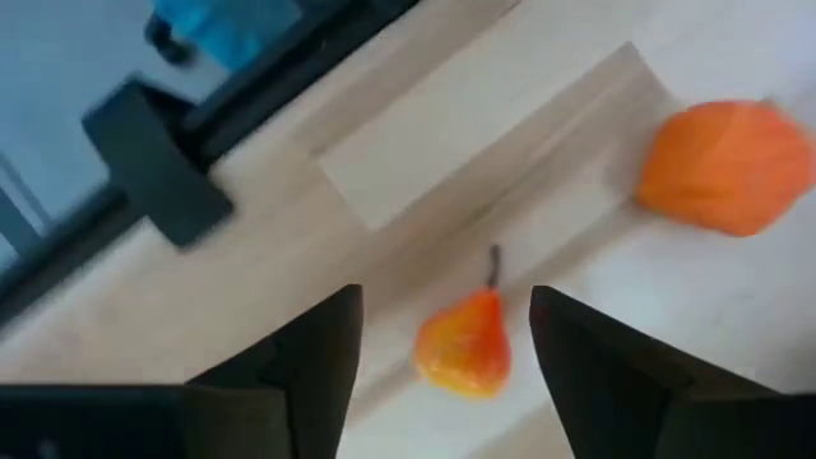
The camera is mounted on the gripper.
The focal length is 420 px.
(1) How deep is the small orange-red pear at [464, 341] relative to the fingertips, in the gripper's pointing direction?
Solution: roughly 10 mm
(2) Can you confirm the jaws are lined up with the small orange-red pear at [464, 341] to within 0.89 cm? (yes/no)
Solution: no
